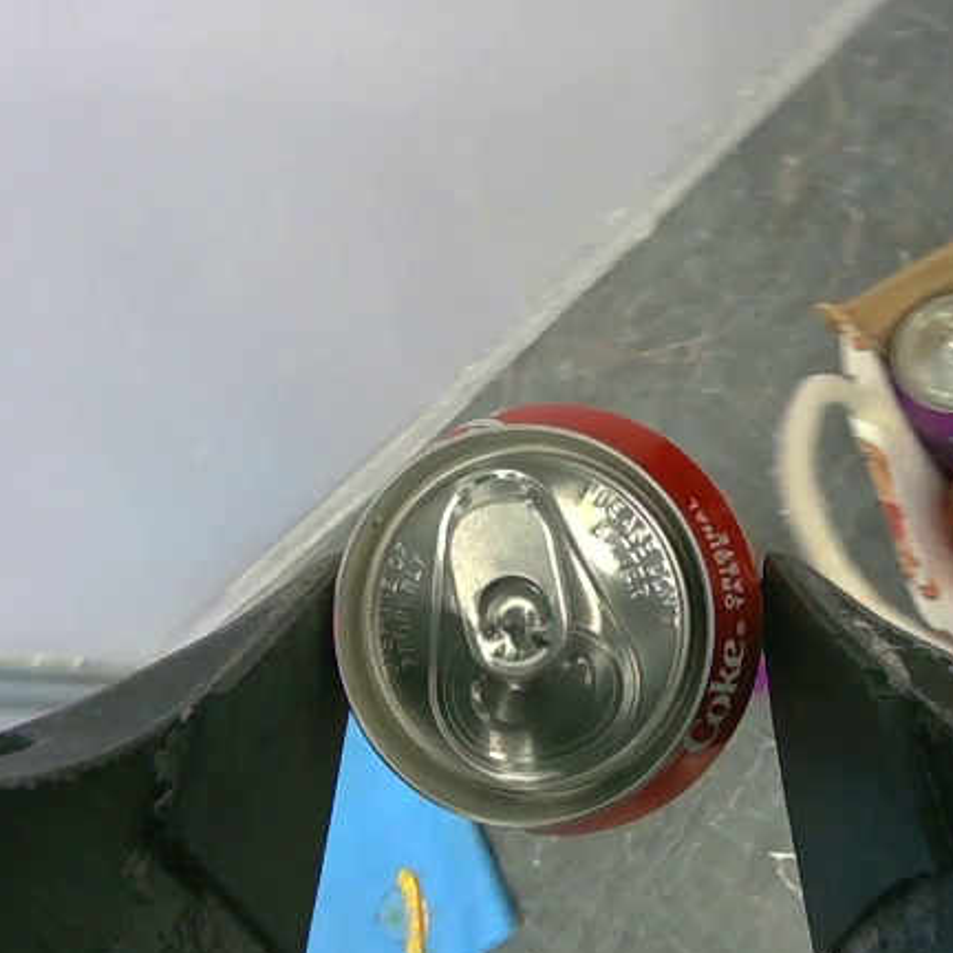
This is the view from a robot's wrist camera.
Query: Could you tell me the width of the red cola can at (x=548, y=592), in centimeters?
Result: 5.9 centimeters
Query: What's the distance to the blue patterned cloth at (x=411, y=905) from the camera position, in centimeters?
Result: 55.5 centimeters
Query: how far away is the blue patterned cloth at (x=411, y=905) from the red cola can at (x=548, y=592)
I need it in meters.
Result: 0.526 meters
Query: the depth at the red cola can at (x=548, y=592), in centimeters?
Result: 11.8 centimeters
